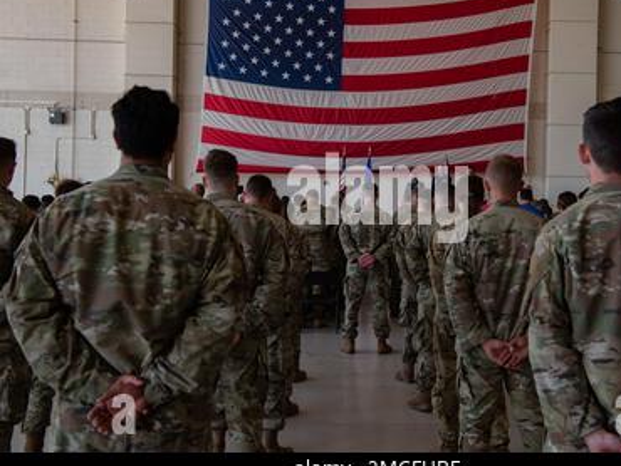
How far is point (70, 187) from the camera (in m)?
4.070
